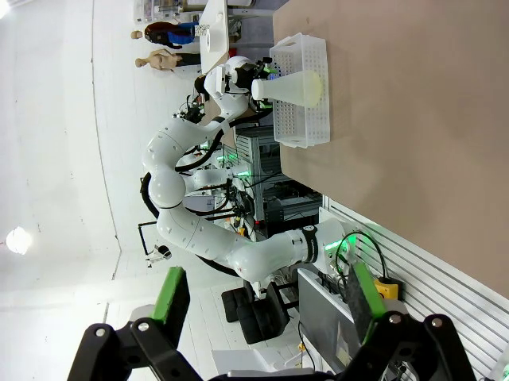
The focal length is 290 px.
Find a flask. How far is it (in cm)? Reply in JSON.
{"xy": [297, 85], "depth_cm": 67.1}
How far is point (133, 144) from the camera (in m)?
3.624
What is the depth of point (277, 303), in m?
2.454
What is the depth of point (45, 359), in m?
2.152
